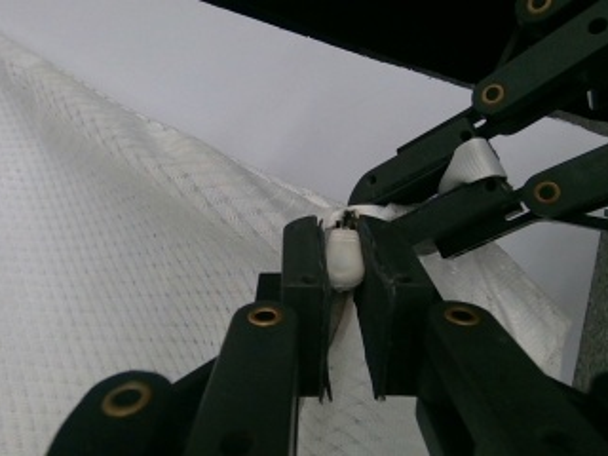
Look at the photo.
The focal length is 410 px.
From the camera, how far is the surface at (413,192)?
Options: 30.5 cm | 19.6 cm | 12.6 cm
12.6 cm
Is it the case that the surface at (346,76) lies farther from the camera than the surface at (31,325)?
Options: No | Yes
Yes
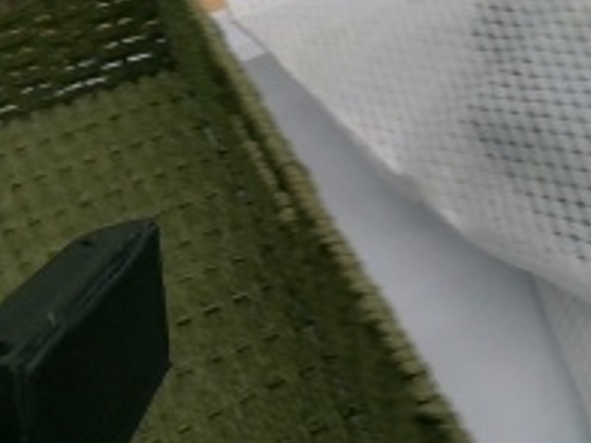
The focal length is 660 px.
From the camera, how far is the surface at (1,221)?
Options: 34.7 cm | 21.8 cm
34.7 cm
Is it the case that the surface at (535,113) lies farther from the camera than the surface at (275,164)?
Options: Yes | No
Yes
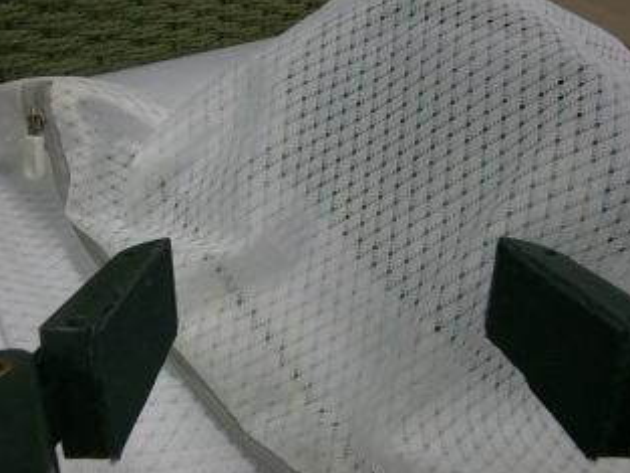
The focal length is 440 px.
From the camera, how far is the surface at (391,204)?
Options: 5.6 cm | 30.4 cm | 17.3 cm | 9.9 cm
17.3 cm
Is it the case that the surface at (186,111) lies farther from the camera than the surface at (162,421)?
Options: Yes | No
Yes
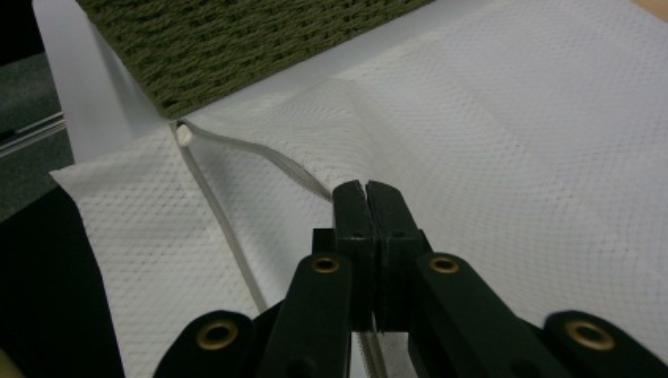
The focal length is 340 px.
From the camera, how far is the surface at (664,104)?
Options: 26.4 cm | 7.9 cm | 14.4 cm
26.4 cm
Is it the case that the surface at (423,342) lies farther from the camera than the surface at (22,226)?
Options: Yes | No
No
